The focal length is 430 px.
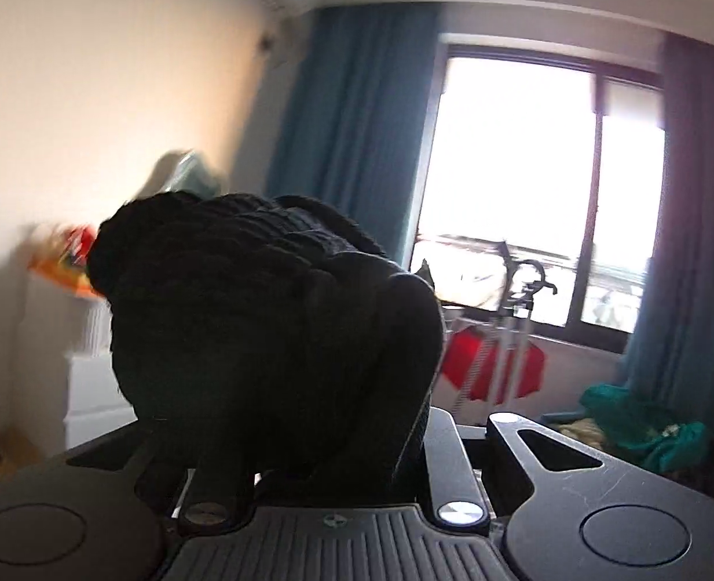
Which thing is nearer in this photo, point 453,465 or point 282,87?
point 453,465

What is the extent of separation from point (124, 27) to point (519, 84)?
1.906 m

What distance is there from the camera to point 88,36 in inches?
42.96

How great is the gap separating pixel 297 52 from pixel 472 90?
99.3 centimetres

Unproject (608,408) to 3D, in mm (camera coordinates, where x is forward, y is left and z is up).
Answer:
(1401, -962, -448)

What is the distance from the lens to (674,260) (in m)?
1.447

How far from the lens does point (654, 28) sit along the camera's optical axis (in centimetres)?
144.9

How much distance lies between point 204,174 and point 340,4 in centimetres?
127.8

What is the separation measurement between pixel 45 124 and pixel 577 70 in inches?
94.65

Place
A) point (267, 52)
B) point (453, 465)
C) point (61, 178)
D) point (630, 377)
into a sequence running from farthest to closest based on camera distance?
point (267, 52) > point (630, 377) > point (61, 178) > point (453, 465)

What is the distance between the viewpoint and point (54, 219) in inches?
46.77

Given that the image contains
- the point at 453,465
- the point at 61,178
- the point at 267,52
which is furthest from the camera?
the point at 267,52

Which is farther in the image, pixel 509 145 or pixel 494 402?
pixel 509 145

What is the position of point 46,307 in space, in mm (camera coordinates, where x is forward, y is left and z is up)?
(1012, 894, -51)

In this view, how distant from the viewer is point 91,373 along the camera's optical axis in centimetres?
102.6

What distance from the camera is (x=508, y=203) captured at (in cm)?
199.6

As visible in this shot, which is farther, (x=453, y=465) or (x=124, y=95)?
(x=124, y=95)

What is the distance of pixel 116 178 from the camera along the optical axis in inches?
55.01

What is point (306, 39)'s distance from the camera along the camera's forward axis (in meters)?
2.182

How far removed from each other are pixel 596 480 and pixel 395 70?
228.7 cm

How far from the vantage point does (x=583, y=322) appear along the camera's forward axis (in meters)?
1.794

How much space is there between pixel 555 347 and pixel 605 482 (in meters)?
1.908

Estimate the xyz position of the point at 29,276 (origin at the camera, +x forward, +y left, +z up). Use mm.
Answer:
(1084, 1035, 41)
